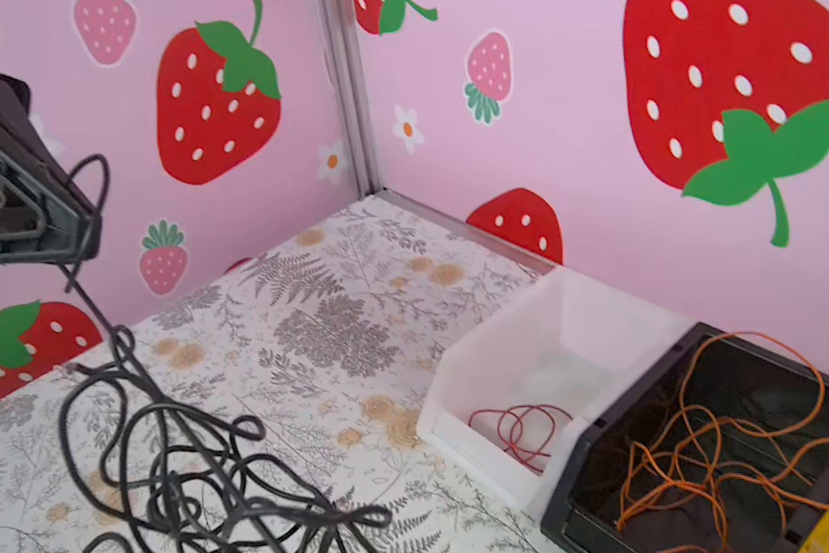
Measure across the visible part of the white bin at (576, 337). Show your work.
True size ≈ 18.7 cm
Opposite edges: (464, 469), (609, 287)
Apparent size = √((609 - 464)² + (469 - 287)²) = 233 px
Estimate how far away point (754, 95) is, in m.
0.44
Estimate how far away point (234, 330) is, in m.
0.68
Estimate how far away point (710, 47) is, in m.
0.45
